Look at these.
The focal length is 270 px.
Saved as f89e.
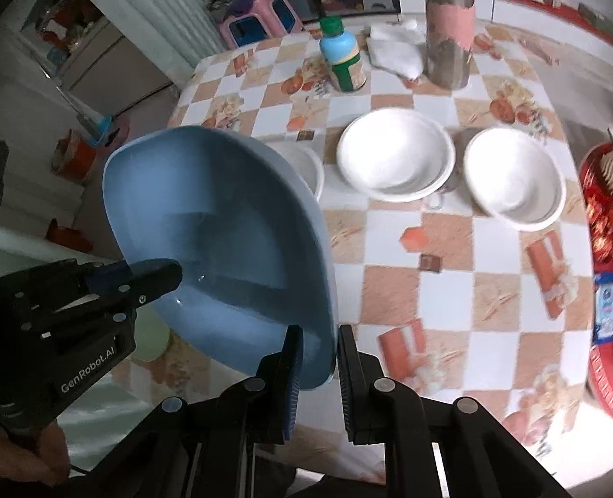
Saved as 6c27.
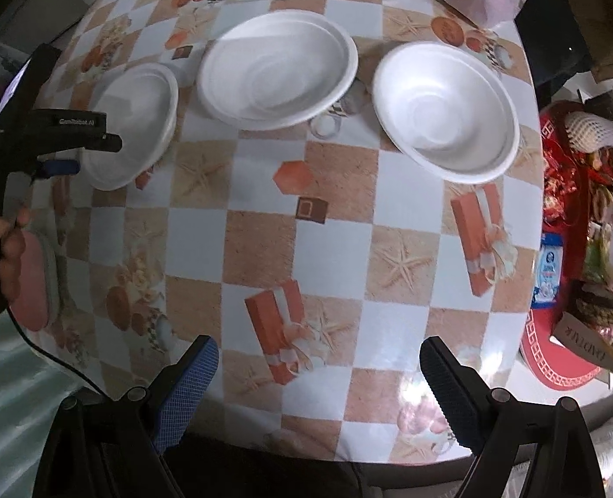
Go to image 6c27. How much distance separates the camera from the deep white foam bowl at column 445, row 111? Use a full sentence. The deep white foam bowl at column 445, row 111 has a depth from the camera of 19.6 cm.
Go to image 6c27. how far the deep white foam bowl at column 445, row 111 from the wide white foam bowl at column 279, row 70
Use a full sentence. The direct distance between the deep white foam bowl at column 445, row 111 and the wide white foam bowl at column 279, row 70 works out to 15.5 cm.
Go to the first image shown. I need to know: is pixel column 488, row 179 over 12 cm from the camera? Yes
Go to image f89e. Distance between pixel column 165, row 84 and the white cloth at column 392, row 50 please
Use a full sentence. The distance separating pixel column 165, row 84 and the white cloth at column 392, row 50 is roughly 205.6 cm.
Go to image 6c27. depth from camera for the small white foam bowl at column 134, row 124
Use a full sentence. Relative to the camera, the small white foam bowl at column 134, row 124 sits at a depth of 22.4 cm.
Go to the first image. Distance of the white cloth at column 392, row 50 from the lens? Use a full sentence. Looking through the camera, the white cloth at column 392, row 50 is about 31.4 cm away.
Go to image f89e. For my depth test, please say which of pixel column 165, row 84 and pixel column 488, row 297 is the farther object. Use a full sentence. Of pixel column 165, row 84 and pixel column 488, row 297, the one sitting further away is pixel column 165, row 84.
